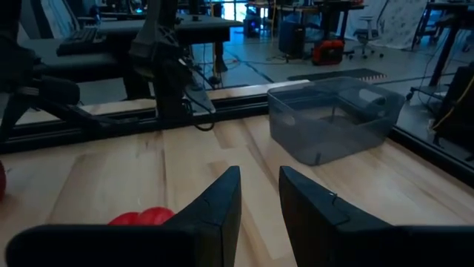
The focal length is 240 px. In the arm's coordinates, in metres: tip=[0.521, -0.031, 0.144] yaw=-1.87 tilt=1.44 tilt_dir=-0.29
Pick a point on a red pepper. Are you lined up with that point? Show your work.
Red pepper: pixel (141, 217)
Where the gripper would land, going straight down: below the image
Error right in the image: about -0.096 m
Error up in the image: about 0.055 m
Image right, in the arm's axes = (cos(yaw), sin(yaw)) = (cos(-1.87), sin(-1.87)) = (-0.295, -0.956)
Image up, in the arm's axes = (-sin(yaw), cos(yaw)) = (0.956, -0.295)
Move = error right * image right + error up * image up = -0.096 * (-0.295, -0.956) + 0.055 * (0.956, -0.295) = (0.081, 0.076) m
New position = tip + move = (0.521, -0.031) + (0.081, 0.076) = (0.602, 0.045) m
Distance to move = sqrt(0.081^2 + 0.076^2) = 0.111 m
Lined up (within 0.02 m)? 0.111 >= 0.02, so no
